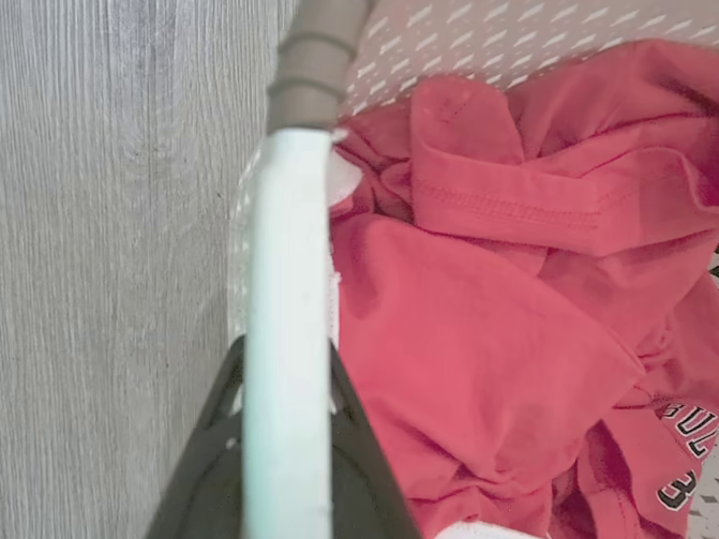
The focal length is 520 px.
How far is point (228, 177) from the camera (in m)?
0.341
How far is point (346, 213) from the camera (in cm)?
18.7
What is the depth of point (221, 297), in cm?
34.6
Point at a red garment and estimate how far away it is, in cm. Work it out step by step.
Position in the image: (532, 220)
Endpoints: (520, 530), (626, 45)
Span in pixels = √((626 - 520)² + (530 - 45)²) = 496 px
Physical span ≈ 17.3 cm
Distance = focal length × physical span / span in pixels = 520 × 17.3 / 496 = 18.1 cm
